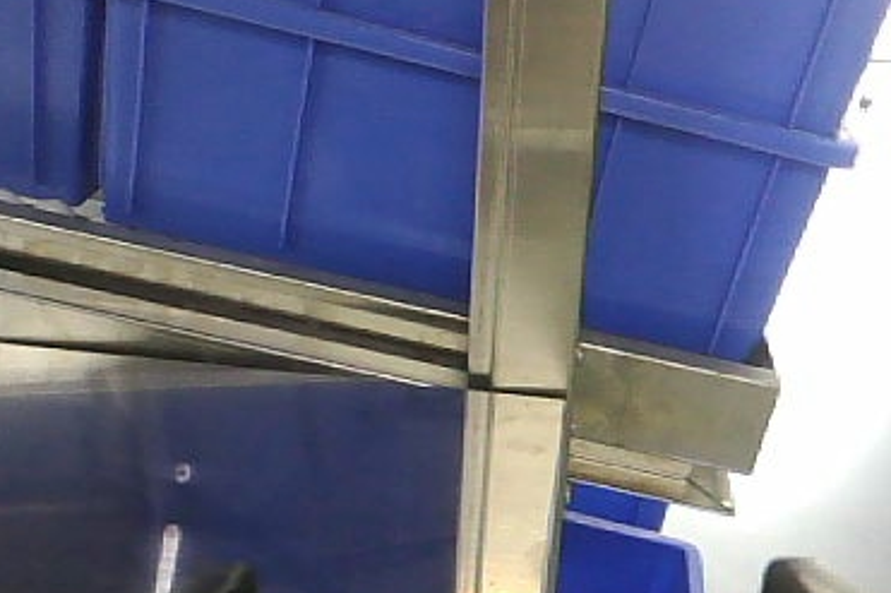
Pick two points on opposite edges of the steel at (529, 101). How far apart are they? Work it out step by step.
Real size ≈ 6.1 cm
Endpoints: (483, 99), (596, 105)
Size in the image = sqrt((596 - 483)^2 + (105 - 99)^2) = 113 px
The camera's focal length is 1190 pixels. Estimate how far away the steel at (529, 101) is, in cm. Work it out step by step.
Distance from the camera = focal length * real size / size in the image = 1190 * 6.1 / 113 = 64.2 cm
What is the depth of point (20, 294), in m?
0.721
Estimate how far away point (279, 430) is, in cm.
65.7
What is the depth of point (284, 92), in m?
0.745
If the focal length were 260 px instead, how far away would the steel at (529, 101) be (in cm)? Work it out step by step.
Distance from the camera = focal length * real size / size in the image = 260 * 6.1 / 113 = 14.0 cm
